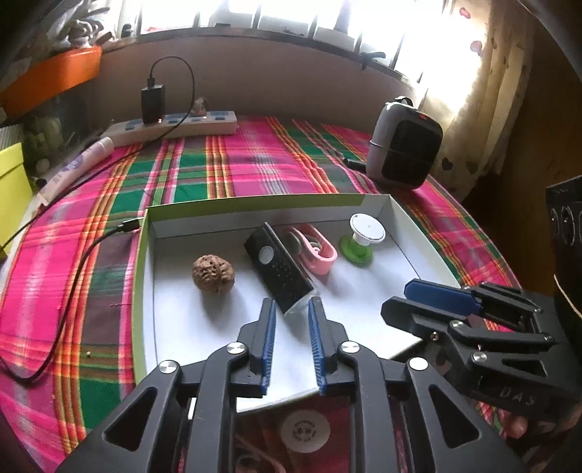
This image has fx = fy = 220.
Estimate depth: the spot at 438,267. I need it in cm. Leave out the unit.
18.0
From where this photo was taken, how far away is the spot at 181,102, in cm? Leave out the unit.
39.1
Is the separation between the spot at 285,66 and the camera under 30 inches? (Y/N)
Y
